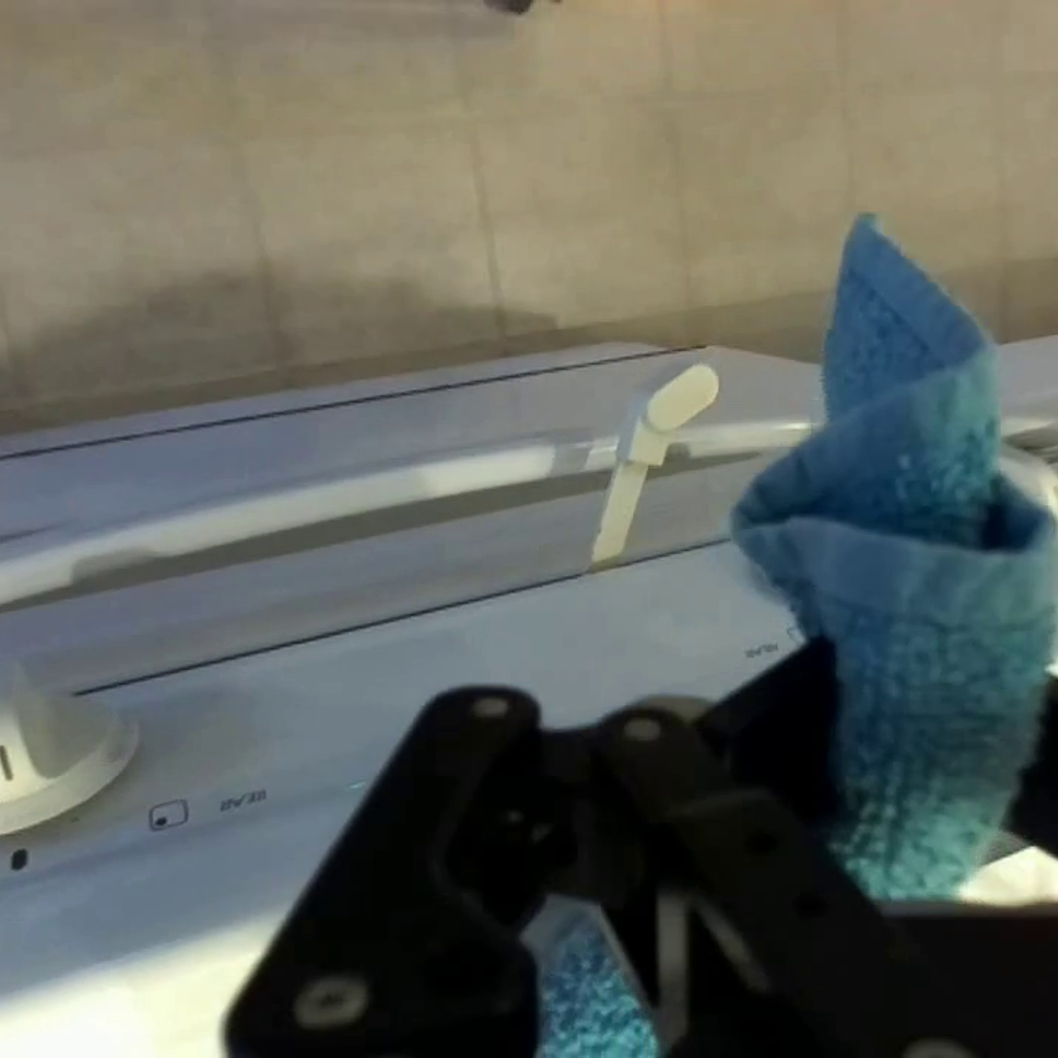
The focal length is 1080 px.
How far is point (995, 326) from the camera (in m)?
1.423
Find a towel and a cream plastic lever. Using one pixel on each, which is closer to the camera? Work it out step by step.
Towel: pixel (902, 548), depth: about 13.5 cm
Cream plastic lever: pixel (675, 398), depth: about 37.7 cm
Comparison: 13.5 < 37.7
Answer: towel
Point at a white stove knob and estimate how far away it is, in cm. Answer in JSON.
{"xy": [34, 751], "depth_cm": 26.8}
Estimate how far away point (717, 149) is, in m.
1.228
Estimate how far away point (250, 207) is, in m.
1.066
